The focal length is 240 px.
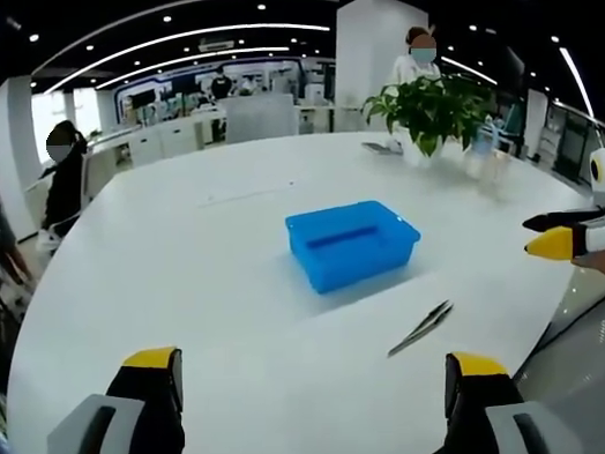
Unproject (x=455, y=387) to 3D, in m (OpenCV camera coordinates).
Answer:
(0.058, 0.061, 0.064)

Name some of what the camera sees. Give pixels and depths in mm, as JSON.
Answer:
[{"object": "container", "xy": [351, 240], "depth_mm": 402}]

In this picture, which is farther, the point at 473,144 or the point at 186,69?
the point at 186,69

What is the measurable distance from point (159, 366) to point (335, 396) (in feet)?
0.602

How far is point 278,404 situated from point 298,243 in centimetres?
20.0

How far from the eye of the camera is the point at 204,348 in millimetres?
240

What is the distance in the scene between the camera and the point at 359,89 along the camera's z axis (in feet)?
9.124

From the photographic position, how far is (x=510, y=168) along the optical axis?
871mm

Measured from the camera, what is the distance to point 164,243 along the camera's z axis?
41.4cm

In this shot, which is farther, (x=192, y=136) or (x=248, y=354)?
(x=192, y=136)

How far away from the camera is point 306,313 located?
0.933 ft

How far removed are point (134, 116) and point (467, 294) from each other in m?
5.632

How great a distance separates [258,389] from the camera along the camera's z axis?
0.201 meters

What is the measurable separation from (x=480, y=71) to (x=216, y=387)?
5936 millimetres

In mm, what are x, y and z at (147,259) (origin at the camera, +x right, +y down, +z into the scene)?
(-282, 56, 375)

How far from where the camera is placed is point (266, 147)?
37.25 inches

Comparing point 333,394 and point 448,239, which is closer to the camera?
point 333,394

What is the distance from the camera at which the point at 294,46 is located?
4229mm
